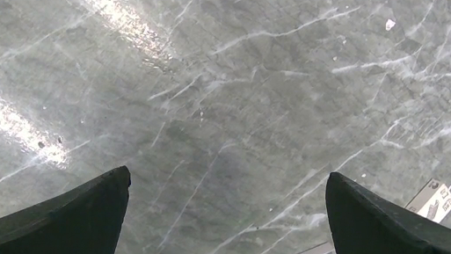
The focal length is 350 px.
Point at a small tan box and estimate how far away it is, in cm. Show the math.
Position in the image: (433, 202)
Edges: (420, 192), (446, 214)
Span in pixels = √((446 − 420)² + (214 − 192)²) = 34 px
Actual span ≈ 3.4 cm
Distance = focal length × actual span ÷ span in pixels = 350 × 3.4 ÷ 34 = 35.0 cm
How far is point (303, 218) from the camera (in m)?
0.303
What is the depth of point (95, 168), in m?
0.238
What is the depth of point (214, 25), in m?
0.247
